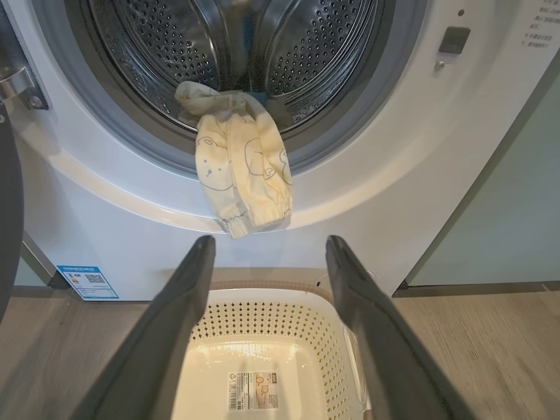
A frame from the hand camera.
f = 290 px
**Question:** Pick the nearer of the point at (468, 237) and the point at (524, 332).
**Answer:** The point at (468, 237).

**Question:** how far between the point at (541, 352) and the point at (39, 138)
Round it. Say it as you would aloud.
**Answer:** Ninety centimetres.

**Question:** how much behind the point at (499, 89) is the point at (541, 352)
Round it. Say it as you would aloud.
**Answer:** Twenty-eight centimetres.

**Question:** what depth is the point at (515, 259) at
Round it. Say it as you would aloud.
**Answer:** Fifty centimetres.

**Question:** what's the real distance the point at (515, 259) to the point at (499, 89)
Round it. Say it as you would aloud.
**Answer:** Thirty-seven centimetres.

